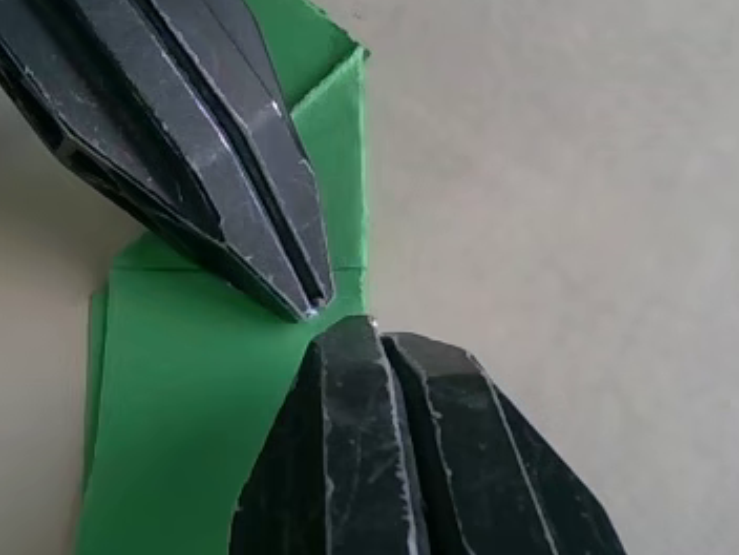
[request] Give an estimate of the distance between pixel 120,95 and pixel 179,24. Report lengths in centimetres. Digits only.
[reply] 1.3
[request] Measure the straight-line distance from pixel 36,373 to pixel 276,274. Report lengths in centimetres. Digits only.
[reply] 4.2
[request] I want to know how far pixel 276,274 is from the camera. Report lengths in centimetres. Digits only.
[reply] 11.2
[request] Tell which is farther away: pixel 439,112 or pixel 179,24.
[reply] pixel 439,112
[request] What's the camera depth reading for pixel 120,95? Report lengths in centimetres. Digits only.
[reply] 10.5
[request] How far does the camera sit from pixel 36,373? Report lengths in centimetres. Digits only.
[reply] 12.3
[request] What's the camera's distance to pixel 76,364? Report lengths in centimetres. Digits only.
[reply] 12.3
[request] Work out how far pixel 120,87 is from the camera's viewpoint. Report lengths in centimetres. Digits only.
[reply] 10.4
